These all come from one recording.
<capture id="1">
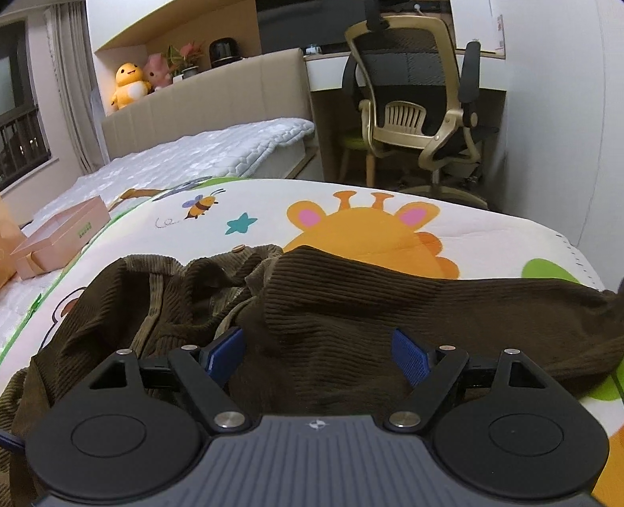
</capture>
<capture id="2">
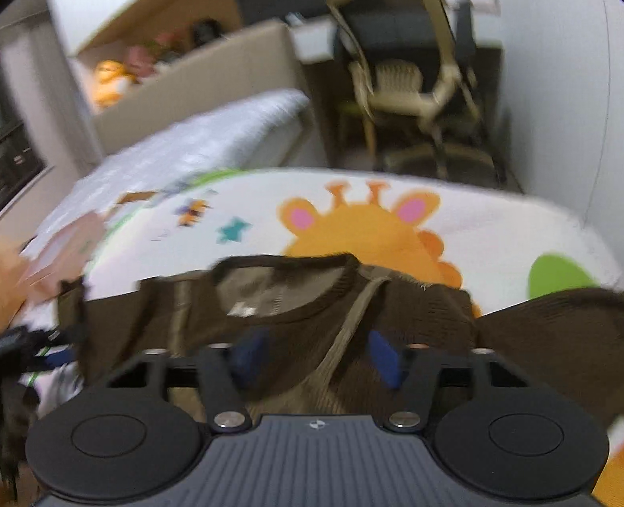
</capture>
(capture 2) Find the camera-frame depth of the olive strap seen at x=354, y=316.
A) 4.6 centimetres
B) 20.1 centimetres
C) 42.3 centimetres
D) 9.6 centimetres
B
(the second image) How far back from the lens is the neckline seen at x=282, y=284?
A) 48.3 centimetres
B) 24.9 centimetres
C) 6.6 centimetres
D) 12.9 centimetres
B
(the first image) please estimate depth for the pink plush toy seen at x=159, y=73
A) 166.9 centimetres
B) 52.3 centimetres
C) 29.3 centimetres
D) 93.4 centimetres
A
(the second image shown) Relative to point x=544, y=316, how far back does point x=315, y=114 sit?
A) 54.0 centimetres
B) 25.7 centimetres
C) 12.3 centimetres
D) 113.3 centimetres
D
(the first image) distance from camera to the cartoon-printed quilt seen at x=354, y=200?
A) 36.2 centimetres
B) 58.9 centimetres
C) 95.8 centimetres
A
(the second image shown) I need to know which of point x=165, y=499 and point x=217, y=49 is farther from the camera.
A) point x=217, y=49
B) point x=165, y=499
A
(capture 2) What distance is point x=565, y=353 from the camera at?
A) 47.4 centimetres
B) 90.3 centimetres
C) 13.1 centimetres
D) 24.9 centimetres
C
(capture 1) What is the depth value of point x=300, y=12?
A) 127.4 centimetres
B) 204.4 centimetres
A
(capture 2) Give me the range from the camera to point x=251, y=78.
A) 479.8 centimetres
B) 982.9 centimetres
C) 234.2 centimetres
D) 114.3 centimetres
D
